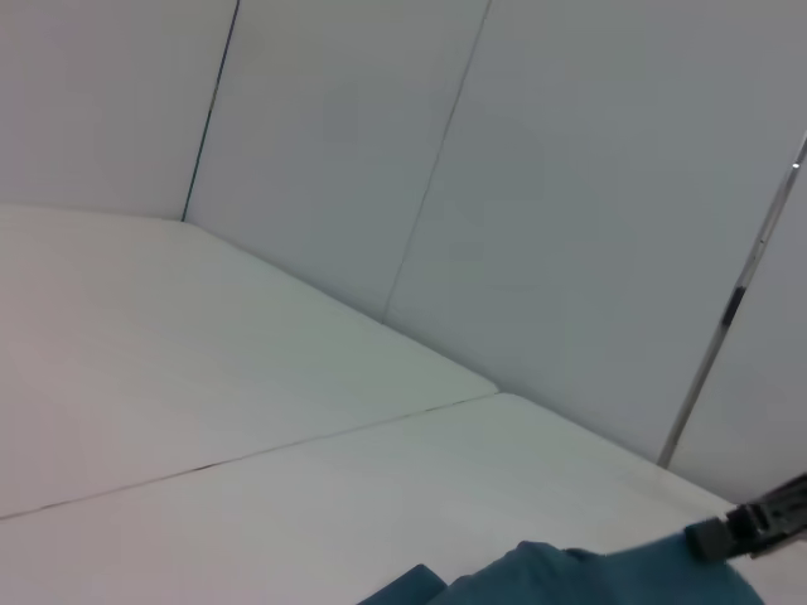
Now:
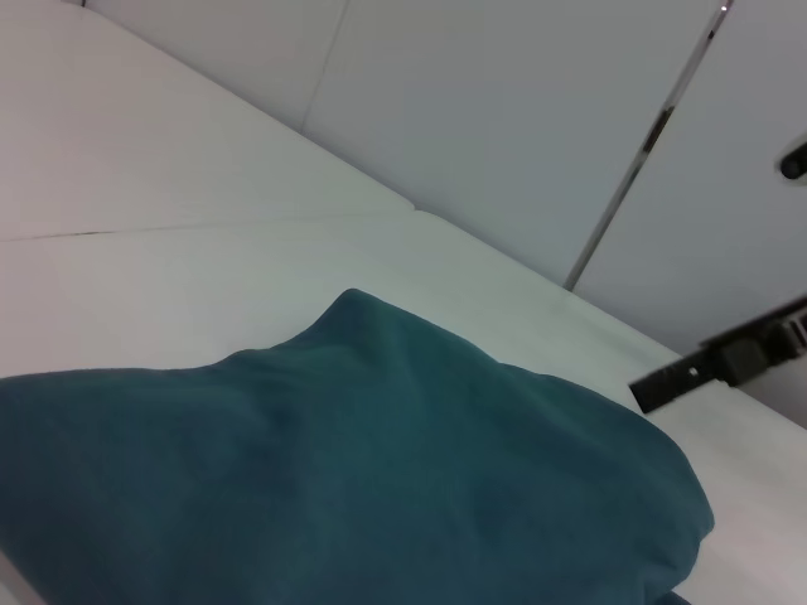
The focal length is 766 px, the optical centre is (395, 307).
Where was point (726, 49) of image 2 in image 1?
[793, 228]
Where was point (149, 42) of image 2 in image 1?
[240, 247]
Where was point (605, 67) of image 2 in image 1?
[673, 249]
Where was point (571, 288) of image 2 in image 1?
[666, 464]
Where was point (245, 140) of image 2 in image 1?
[333, 338]
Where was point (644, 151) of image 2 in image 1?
[724, 325]
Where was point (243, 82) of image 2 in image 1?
[327, 278]
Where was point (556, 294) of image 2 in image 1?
[651, 474]
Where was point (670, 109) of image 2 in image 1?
[743, 286]
